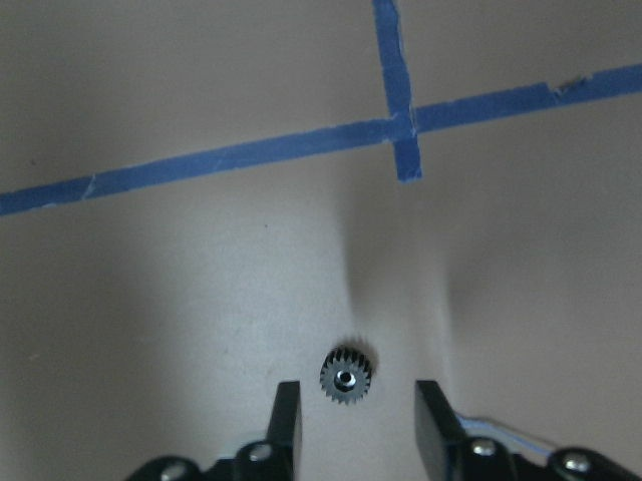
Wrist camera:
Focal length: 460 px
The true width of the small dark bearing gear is 0.02 m.
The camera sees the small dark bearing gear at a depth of 0.20 m.
